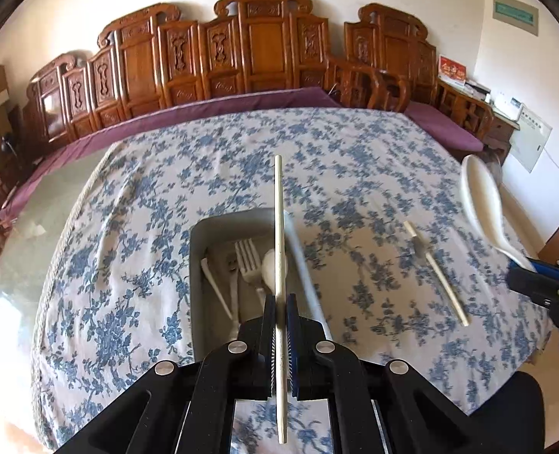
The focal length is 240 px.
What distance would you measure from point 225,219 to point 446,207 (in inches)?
16.15

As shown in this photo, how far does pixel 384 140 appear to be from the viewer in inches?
21.56

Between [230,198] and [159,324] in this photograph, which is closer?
[159,324]

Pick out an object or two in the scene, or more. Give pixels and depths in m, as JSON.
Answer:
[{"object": "rice spoon", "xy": [480, 200], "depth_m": 0.114}, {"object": "cream chopstick", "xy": [279, 227], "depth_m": 0.153}, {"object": "grey utensil box", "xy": [197, 273], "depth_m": 0.261}, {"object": "white fork", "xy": [248, 258], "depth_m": 0.302}]

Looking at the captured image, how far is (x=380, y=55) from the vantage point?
1.069 metres

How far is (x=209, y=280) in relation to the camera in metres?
0.275

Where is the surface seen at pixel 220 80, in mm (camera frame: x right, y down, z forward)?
(-320, -803, 1075)

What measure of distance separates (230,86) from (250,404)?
1.342 meters

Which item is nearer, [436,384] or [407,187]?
[436,384]

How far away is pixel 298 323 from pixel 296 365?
0.023 m

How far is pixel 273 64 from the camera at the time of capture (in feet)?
3.504

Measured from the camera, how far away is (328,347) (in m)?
0.076

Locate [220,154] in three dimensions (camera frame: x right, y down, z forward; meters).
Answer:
(-0.127, -0.157, 0.483)

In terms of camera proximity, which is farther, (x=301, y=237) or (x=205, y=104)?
(x=205, y=104)

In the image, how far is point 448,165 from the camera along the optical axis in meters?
0.491

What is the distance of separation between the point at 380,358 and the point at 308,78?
1352mm

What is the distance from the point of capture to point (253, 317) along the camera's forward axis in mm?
254

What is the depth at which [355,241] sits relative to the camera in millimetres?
329
